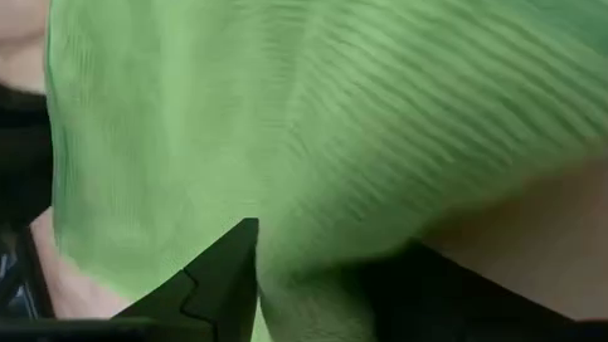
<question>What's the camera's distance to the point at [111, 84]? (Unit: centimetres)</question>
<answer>Roughly 16 centimetres</answer>
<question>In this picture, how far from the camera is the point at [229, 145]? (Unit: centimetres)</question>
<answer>Roughly 13 centimetres</answer>
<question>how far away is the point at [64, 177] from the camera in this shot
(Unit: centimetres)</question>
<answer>Roughly 19 centimetres</answer>
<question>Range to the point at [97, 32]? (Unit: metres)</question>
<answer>Roughly 0.16 metres</answer>
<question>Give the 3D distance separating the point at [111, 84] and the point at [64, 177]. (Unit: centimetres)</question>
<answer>Roughly 6 centimetres</answer>
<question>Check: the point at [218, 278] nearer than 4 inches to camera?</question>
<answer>Yes</answer>
